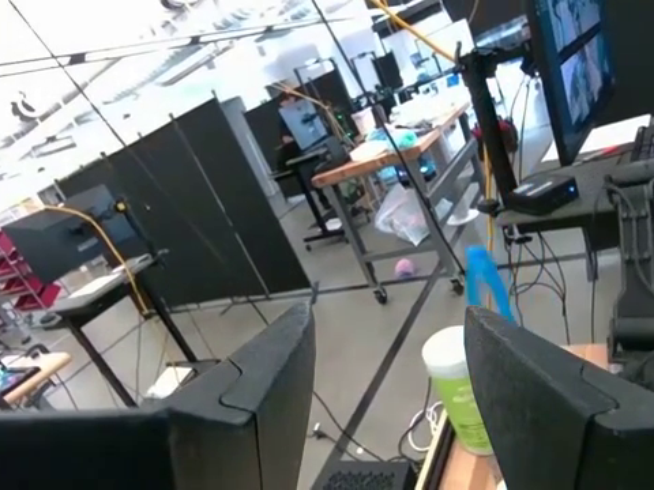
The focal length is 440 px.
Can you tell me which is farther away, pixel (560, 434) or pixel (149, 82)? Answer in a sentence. When pixel (560, 434) and pixel (149, 82) are compared by camera distance, the farther is pixel (149, 82).
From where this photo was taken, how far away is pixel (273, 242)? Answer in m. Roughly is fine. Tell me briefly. Pixel (273, 242) is at a depth of 3.8 m.
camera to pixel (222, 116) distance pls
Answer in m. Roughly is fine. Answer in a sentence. In this image, the depth of pixel (222, 116) is roughly 3.4 m.
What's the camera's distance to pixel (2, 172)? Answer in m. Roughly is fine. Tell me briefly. Pixel (2, 172) sits 4.7 m from the camera.
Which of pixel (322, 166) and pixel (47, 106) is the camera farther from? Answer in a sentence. In terms of distance to the camera, between pixel (322, 166) and pixel (47, 106) the larger belongs to pixel (47, 106).
